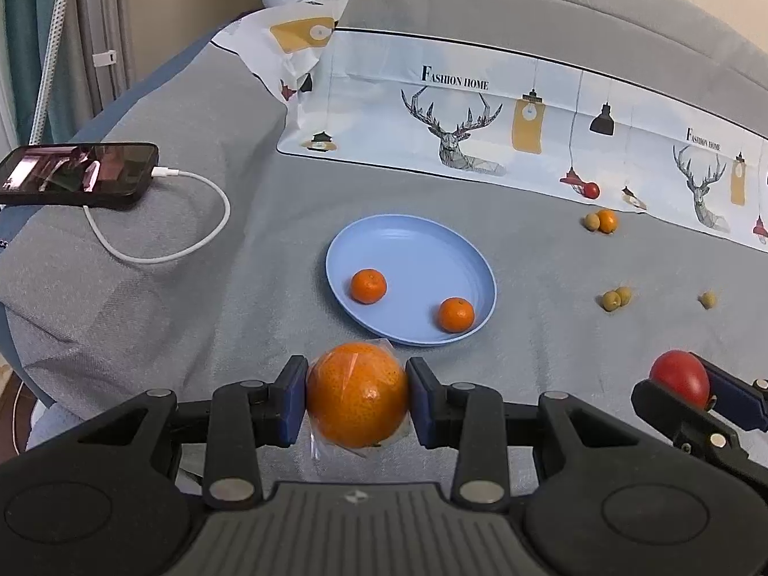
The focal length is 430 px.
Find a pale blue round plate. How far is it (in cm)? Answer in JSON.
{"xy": [400, 238], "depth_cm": 52.3}
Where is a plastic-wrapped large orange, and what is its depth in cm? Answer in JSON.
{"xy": [357, 393], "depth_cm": 12.1}
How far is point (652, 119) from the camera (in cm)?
68.7
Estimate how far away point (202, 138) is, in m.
0.40
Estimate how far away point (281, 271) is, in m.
0.47
